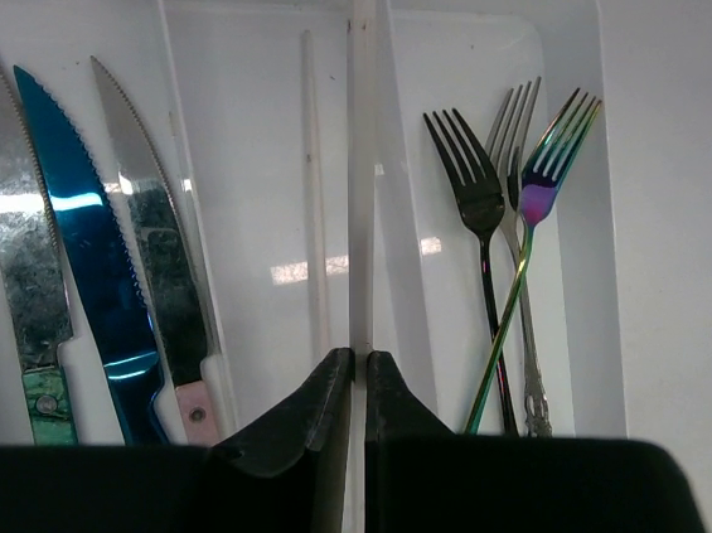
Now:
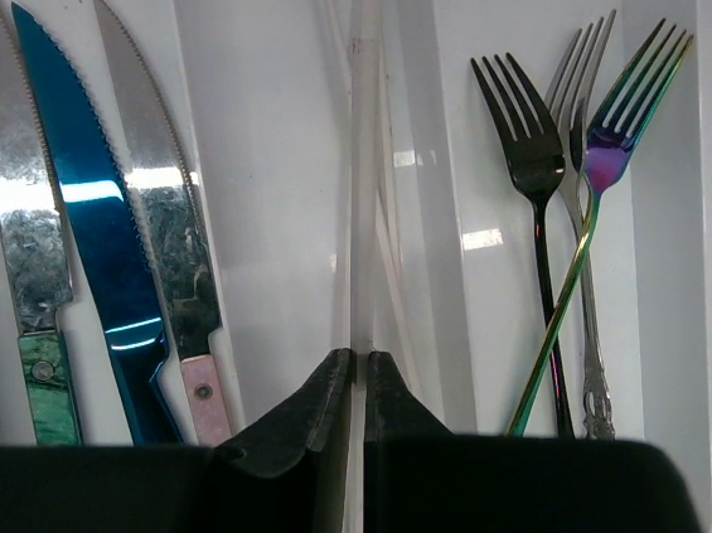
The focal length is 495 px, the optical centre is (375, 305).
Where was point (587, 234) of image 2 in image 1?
[524, 261]
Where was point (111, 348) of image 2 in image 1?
[109, 378]
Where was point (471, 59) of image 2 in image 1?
[424, 114]
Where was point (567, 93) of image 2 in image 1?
[504, 143]
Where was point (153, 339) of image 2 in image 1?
[149, 368]
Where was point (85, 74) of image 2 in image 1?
[83, 129]
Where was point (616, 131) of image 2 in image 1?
[544, 175]
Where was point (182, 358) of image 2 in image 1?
[176, 385]
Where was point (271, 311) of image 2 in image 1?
[256, 339]
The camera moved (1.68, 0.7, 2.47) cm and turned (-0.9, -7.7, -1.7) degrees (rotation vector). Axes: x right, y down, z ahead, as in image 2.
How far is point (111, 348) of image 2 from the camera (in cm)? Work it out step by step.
Same point in image 1: (109, 378)
Lens distortion: small
With the camera's turn undone = (109, 378) rotated by (0.9, 7.7, 1.7) degrees = (188, 359)
Disparity in x = 188 - 111 = 77 px
Pixels from centre = 188 - 375 = -187 px
Depth = (focal length * move right - pixels from centre * move ahead) / disparity = (495 * 1.68 - (-187) * 2.47) / 77 = (831.6 - (-461.89)) / 77 = 1293.49 / 77 = 16.8 cm
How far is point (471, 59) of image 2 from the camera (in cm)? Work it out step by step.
Same point in image 1: (424, 114)
Lens distortion: small
With the camera's turn undone = (424, 114) rotated by (0.9, 7.7, 1.7) degrees = (499, 103)
Disparity in y = 103 - 59 = 44 px
Pixels from centre = 103 - 305 = -202 px
Depth = (focal length * move down - pixels from centre * move ahead) / disparity = (495 * 0.7 - (-202) * 2.47) / 44 = (346.5 - (-498.94)) / 44 = 845.44 / 44 = 19.2 cm
